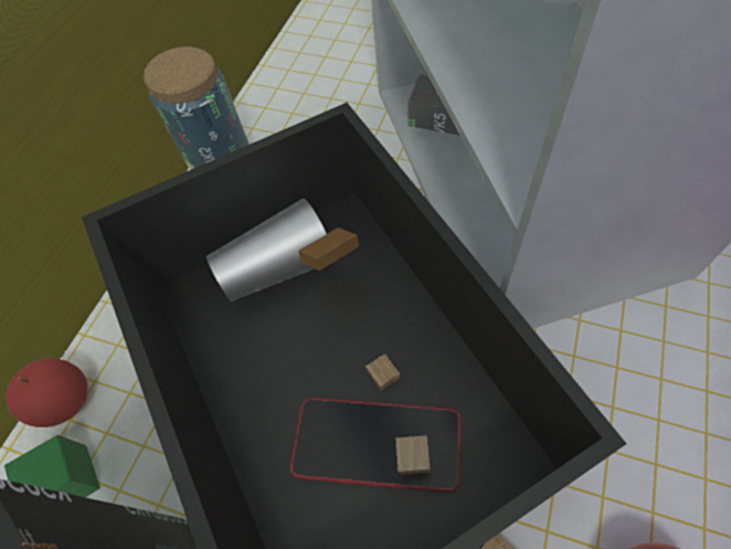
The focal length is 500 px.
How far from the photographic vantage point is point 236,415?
0.46m

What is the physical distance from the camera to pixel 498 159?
1.213 ft

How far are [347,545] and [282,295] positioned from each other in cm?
24.4

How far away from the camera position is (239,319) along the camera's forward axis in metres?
0.51

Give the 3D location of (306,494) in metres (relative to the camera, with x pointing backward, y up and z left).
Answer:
(-0.418, -0.186, 0.050)

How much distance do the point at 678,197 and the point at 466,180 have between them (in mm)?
259

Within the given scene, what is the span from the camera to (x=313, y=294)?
0.52 meters

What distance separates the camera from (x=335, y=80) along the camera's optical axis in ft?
2.28

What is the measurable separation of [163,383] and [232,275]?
5.14 inches

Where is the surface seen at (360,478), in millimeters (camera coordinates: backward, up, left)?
(-413, -171, 4)

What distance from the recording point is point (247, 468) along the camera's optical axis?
1.423 ft

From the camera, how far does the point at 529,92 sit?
1.326 feet

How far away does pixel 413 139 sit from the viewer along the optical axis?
0.61 m

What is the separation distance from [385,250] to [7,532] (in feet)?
1.28

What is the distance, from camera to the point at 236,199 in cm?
50.1

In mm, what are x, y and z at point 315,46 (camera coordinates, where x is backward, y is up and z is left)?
(-735, 328, 72)
